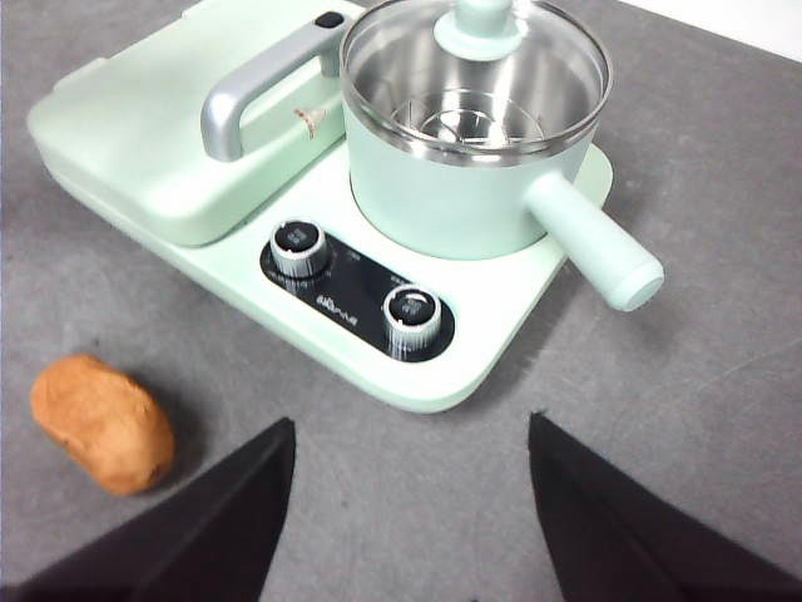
If x increases rightward in the image, is the image x of the potato at (103, 424) minus the image x of the steamer at (464, 188) negative or positive? Return JSON. -> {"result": "negative"}
Suppose a detector swapped the horizontal pixel positions of the steamer at (464, 188) and the potato at (103, 424), with x growing rightward. Would the x-value it gives the potato at (103, 424) be too large or too small? Return JSON. -> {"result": "too large"}
With pixel rows counted downward from the top edge, which has the larger row number, the steamer at (464, 188) or the potato at (103, 424)? Return JSON. -> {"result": "the potato"}
